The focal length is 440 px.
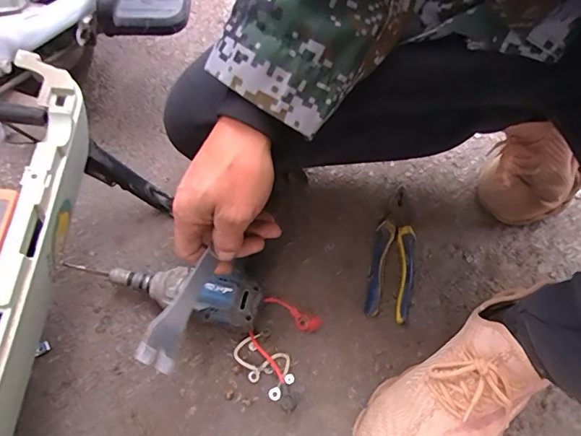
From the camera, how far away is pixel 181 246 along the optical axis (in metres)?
0.374

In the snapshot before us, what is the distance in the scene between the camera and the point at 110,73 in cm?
72.1

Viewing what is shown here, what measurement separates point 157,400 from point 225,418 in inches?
3.10

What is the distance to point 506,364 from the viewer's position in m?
0.402

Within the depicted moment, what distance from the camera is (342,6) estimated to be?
32.3cm

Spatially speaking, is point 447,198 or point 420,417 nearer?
point 420,417

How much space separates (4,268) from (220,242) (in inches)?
6.18

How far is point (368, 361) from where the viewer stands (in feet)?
1.685

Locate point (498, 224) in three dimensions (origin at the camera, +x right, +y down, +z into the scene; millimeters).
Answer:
(286, 8, 601)

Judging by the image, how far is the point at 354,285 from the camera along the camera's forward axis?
55.6 centimetres

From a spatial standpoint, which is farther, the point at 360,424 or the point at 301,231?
the point at 301,231

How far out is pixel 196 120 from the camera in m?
0.438

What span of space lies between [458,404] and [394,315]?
14.0 cm

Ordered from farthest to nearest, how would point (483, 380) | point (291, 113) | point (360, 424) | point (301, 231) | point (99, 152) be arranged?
1. point (301, 231)
2. point (99, 152)
3. point (360, 424)
4. point (483, 380)
5. point (291, 113)

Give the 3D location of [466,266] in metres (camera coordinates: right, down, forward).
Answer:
(0.230, 0.064, 0.573)

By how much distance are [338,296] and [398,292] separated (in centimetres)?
7.5

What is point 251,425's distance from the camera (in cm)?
47.6

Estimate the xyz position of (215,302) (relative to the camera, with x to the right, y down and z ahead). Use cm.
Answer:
(-8.3, 9.4, 48.5)

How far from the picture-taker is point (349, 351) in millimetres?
517

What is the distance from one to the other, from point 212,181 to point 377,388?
30.4cm

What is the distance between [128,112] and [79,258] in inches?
9.89

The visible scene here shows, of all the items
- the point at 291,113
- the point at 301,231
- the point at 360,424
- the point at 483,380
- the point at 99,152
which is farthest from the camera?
the point at 301,231

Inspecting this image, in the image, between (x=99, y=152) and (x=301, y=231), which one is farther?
(x=301, y=231)
